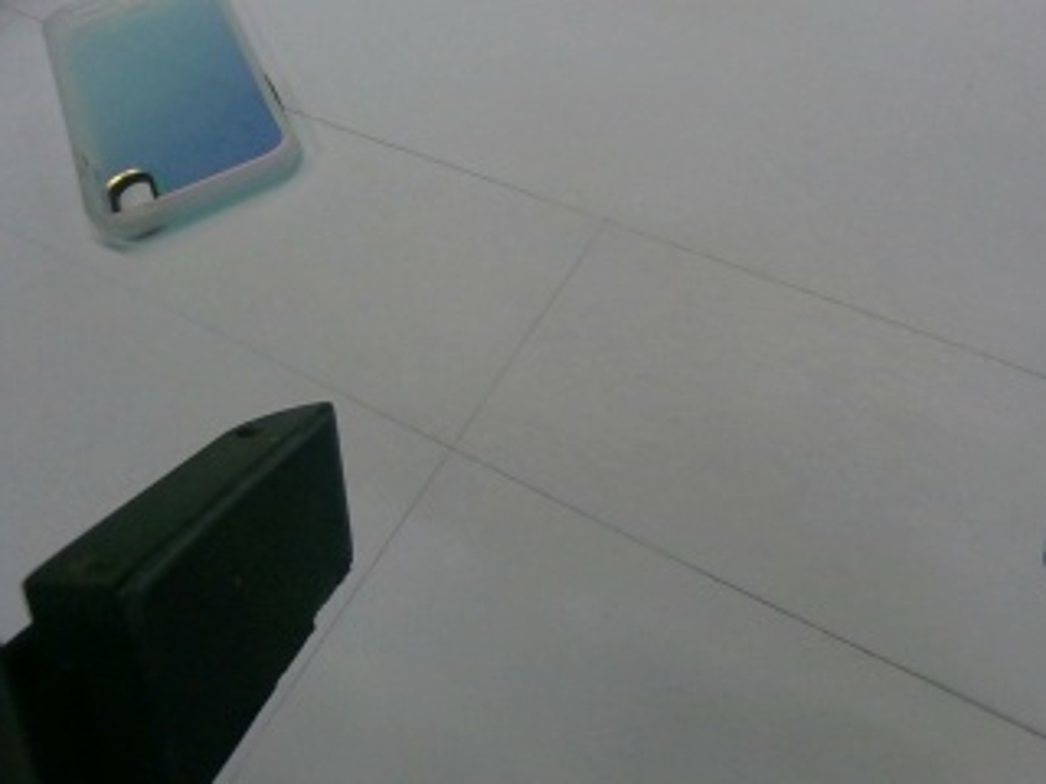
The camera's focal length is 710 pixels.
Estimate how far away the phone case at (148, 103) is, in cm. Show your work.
Real size ≈ 7.5 cm
Opposite edges: (71, 135), (252, 61)
Apparent size = √((252 − 71)² + (135 − 61)²) = 196 px
Distance = focal length × real size ÷ apparent size = 710 × 7.5 ÷ 196 = 27.2 cm
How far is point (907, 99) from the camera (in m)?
0.256
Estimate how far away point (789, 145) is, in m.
0.250
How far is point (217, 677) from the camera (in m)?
0.066
